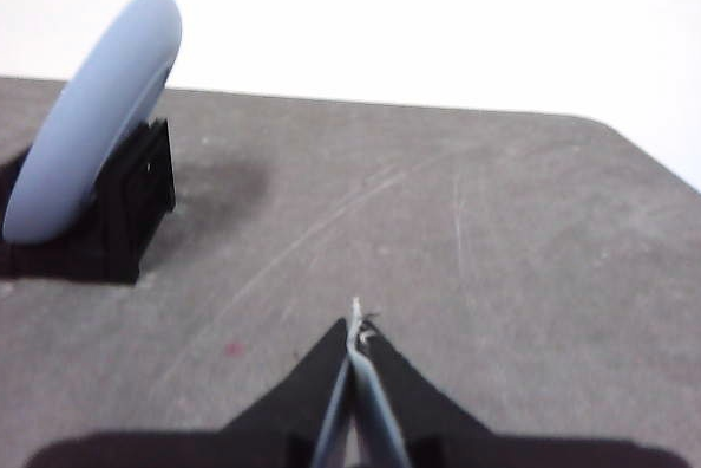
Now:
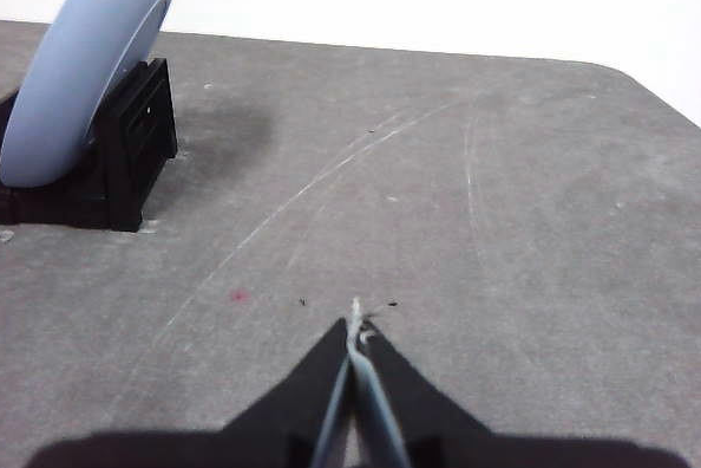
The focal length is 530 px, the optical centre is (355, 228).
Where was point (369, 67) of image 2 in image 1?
[362, 122]
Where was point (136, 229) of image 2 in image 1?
[133, 284]
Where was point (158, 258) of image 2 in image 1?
[155, 311]
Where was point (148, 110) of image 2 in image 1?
[148, 167]
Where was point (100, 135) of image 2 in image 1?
[103, 193]
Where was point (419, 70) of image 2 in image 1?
[410, 124]
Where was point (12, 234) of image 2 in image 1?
[12, 290]
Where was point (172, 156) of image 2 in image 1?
[170, 210]
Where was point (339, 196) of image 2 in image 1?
[332, 248]
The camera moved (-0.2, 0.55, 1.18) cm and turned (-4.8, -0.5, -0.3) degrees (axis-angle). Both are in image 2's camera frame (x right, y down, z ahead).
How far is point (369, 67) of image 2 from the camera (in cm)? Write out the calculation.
In image 1: (362, 122)
Lens distortion: small
Corrected for the turn = (362, 122) rotated by (4.8, 0.5, 0.3) degrees = (368, 75)
Disparity in y = 75 − 67 = 8 px, too small to triangulate
Depth ≈ 67.2 cm
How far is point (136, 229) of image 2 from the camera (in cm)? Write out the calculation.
In image 1: (133, 284)
Lens distortion: small
Corrected for the turn = (133, 284) rotated by (4.8, 0.5, 0.3) degrees = (139, 238)
Disparity in y = 238 − 229 = 9 px, too small to triangulate
Depth ≈ 34.9 cm
